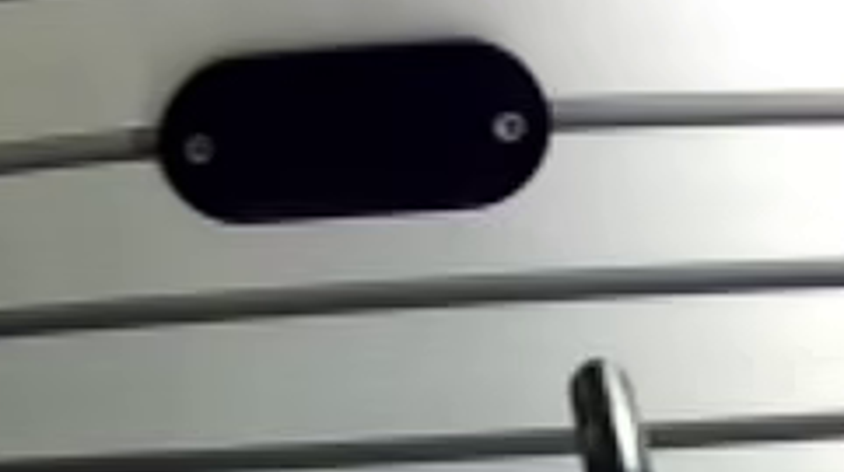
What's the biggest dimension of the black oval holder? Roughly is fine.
roughly 105 millimetres
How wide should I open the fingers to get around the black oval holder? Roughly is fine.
roughly 45 millimetres
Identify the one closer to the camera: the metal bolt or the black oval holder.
the metal bolt
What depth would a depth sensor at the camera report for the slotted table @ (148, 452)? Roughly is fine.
roughly 411 millimetres
